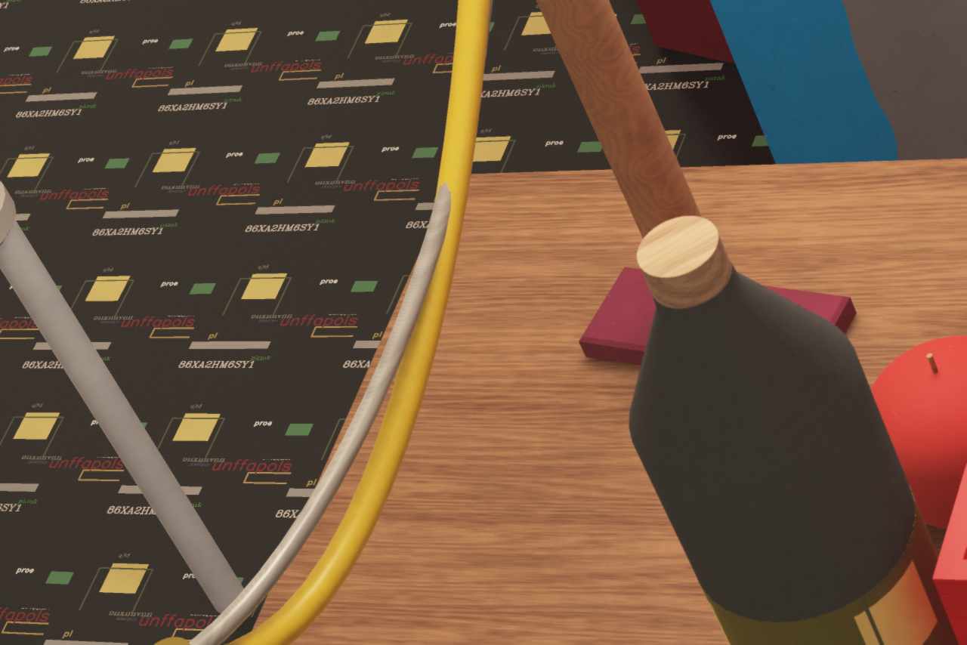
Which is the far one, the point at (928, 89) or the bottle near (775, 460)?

the point at (928, 89)

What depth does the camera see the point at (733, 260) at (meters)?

1.63 meters

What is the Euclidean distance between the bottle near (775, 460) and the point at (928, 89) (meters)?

0.92 meters

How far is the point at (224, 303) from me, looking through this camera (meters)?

2.96 meters

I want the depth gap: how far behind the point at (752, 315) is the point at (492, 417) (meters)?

0.43 meters

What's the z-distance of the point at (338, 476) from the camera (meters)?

1.35 meters

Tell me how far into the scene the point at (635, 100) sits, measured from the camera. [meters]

1.48 meters

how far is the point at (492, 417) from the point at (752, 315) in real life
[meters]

0.44 meters

